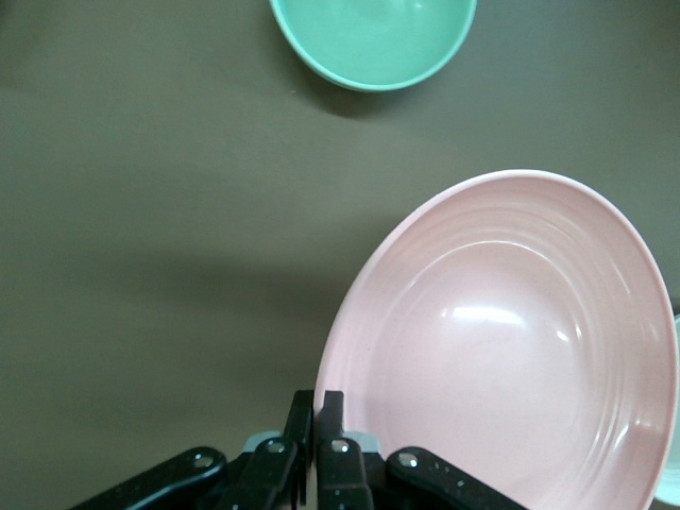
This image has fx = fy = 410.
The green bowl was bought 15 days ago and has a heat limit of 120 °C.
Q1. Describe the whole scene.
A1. A black gripper reaches in from the bottom and holds the rim of a shiny pale pink plate, which fills much of the right side. A green bowl is partly visible at the top, and part of another pale dish shows at the right edge. The surface behind them is a plain grey-green.

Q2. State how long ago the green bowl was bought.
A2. 15 days ago

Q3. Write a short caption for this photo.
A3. A black robotic gripper holds the edge of a pale pink plate above a grey-green surface.

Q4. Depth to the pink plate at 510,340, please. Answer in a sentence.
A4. I'd estimate 19.1 centimetres.

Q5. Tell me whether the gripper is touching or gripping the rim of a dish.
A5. Yes, it is.

